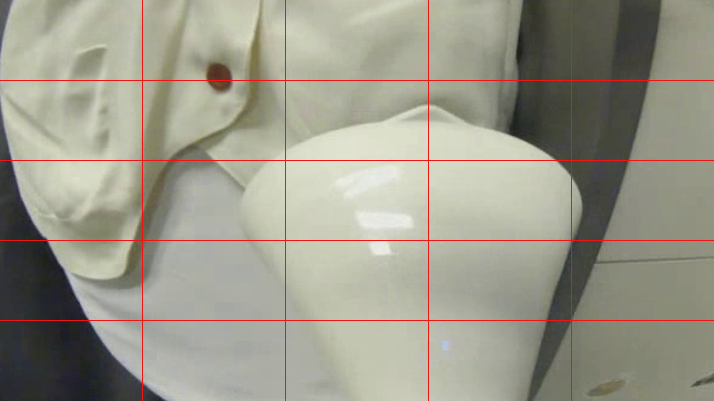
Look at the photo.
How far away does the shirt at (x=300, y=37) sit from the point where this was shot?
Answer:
It's roughly 13.9 centimeters from the lens.
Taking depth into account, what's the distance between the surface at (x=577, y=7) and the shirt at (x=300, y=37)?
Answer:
Around 9.8 centimeters, point to point.
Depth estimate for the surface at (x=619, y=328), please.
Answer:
16.3 centimeters from the camera.
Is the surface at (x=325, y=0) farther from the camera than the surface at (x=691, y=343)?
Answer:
No
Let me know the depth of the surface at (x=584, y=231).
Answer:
12.7 centimeters, roughly.
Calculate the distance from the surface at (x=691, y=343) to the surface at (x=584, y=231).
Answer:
It's about 16.7 centimeters.
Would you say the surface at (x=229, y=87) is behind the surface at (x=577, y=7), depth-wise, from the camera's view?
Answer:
Yes
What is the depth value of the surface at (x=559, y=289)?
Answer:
Close to 15.0 centimeters.
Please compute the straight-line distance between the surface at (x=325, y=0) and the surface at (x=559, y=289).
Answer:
~17.0 centimeters
